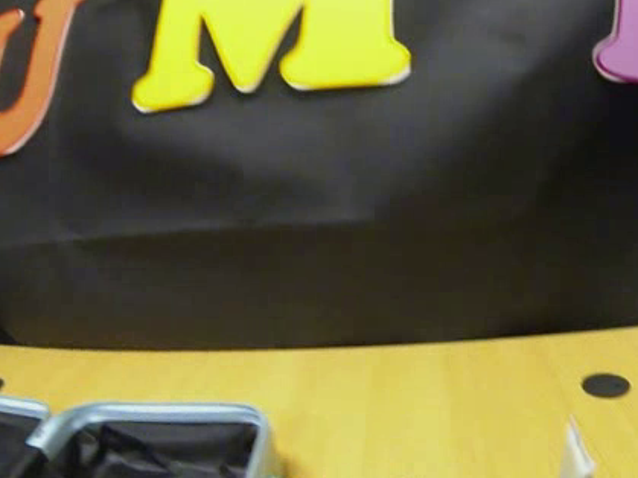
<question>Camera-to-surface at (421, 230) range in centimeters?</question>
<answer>52.9</answer>
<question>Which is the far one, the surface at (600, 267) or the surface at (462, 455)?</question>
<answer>surface at (600, 267)</answer>
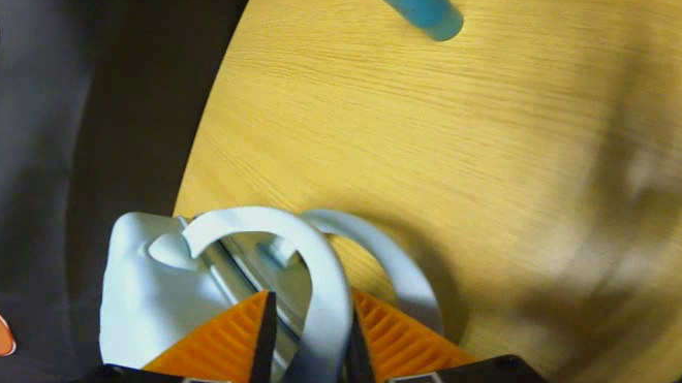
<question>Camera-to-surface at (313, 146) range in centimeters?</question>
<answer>30.1</answer>
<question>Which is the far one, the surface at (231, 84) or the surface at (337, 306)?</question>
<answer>surface at (231, 84)</answer>
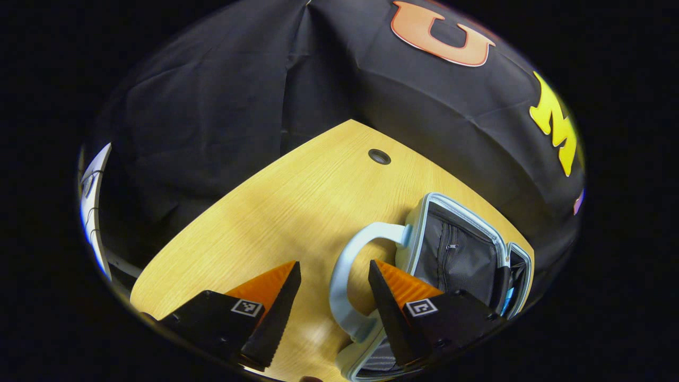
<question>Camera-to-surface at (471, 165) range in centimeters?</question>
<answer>35.1</answer>
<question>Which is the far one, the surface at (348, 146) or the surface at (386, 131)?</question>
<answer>surface at (386, 131)</answer>
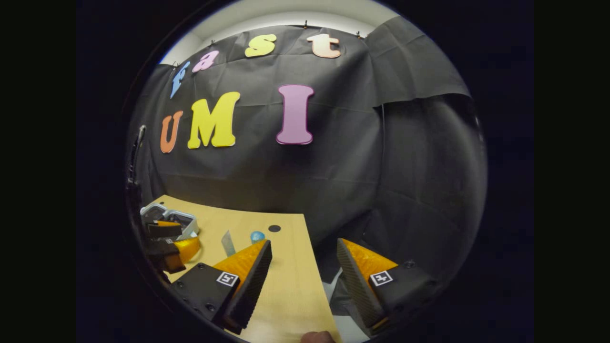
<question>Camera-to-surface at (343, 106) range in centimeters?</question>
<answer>66.5</answer>
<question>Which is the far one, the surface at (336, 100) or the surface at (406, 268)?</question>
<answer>surface at (336, 100)</answer>
